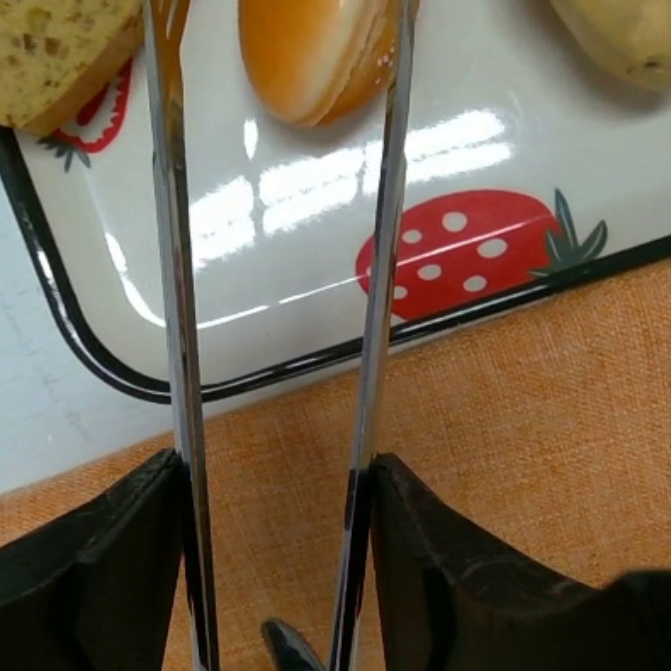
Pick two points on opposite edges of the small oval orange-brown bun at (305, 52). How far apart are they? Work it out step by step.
Physical size ≈ 4.3 cm
Edges: (242, 52), (393, 52)
Apparent size = 393 − 242 = 151 px
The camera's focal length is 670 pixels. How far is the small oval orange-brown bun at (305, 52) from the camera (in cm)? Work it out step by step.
Distance from the camera = focal length × physical size ÷ apparent size = 670 × 4.3 ÷ 151 = 19.1 cm
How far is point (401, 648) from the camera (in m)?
0.10
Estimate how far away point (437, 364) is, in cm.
21.8
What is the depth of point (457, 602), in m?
0.07
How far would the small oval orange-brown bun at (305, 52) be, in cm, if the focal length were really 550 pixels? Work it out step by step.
Distance from the camera = focal length × physical size ÷ apparent size = 550 × 4.3 ÷ 151 = 15.7 cm
